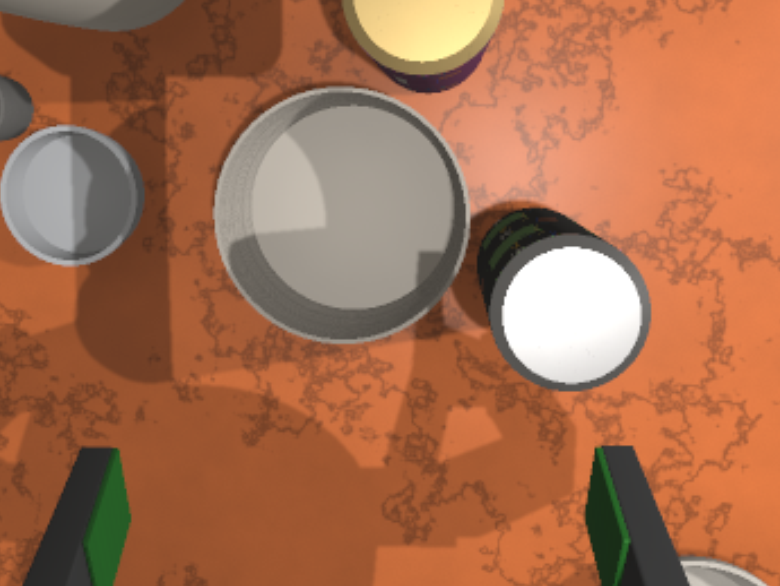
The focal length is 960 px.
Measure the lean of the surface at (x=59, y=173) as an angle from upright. 90°
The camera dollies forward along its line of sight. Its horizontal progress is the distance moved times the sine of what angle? 10°
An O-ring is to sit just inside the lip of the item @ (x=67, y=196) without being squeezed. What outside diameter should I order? 6.0 cm
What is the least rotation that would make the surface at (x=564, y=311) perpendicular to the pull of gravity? 0°
